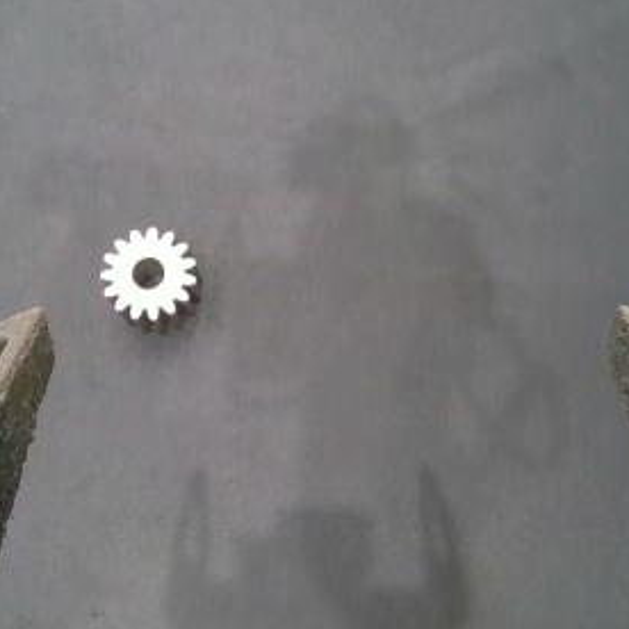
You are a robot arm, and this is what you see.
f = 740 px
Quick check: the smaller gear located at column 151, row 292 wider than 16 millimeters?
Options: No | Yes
Yes
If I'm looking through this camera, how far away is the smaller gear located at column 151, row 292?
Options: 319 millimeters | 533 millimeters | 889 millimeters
319 millimeters
